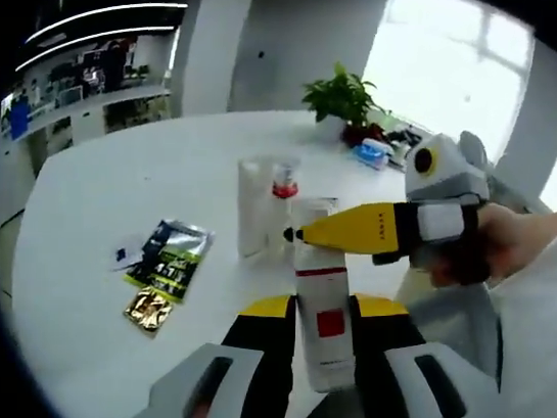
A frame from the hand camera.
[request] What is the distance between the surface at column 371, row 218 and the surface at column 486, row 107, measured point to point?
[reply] 234.9 centimetres.
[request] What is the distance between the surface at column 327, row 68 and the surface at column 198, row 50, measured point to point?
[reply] 157.2 centimetres.
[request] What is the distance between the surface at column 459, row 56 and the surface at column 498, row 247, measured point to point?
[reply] 236.6 centimetres.
